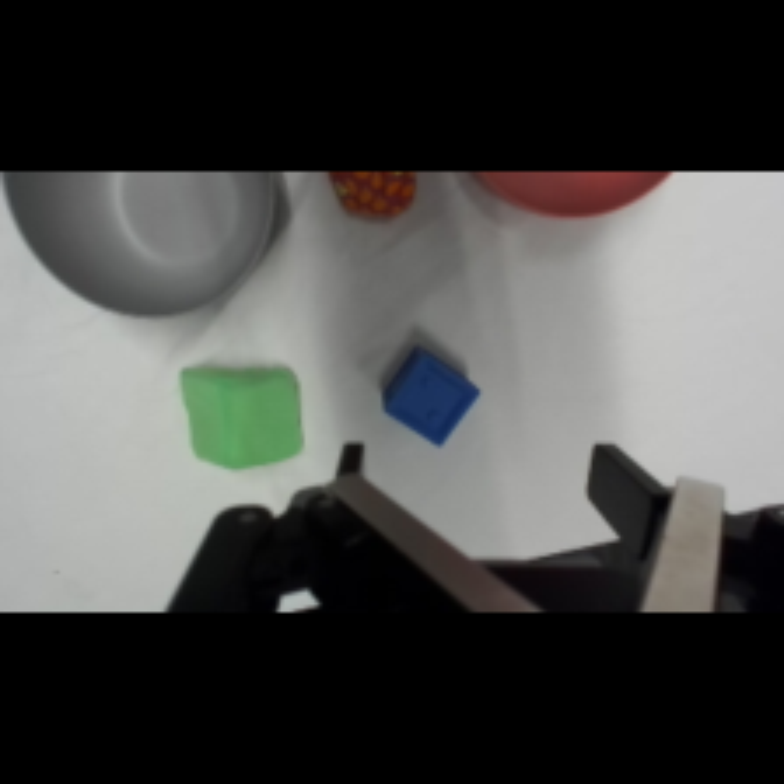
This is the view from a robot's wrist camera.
<question>Which item is narrower across in real life, the green block at pixel 239,418 or the blue cube at pixel 425,397?
(A) the blue cube (B) the green block</question>
<answer>A</answer>
<question>With the blue cube at pixel 425,397 as reference, choose right or left: where is the pink bowl at pixel 561,194 in the image?
(A) left (B) right</question>
<answer>B</answer>
<question>Image-space vertical direction needed to move the blue cube at pixel 425,397 onto the pink bowl at pixel 561,194: up or down?
(A) up (B) down</question>
<answer>A</answer>
<question>If the pink bowl at pixel 561,194 were picked up and set down at the green block at pixel 239,418, which way would it have moved across the image: left or right?
(A) right (B) left</question>
<answer>B</answer>
<question>To reach the blue cube at pixel 425,397, which way would the grey bowl at pixel 138,243 need to slide across the image, right or left?
(A) right (B) left</question>
<answer>A</answer>
<question>To land on the grey bowl at pixel 138,243, should the blue cube at pixel 425,397 move up or down on screen?
(A) up (B) down</question>
<answer>A</answer>
<question>In this photo, which way must the green block at pixel 239,418 travel vertically to reach the pink bowl at pixel 561,194: up or down?
(A) up (B) down</question>
<answer>A</answer>
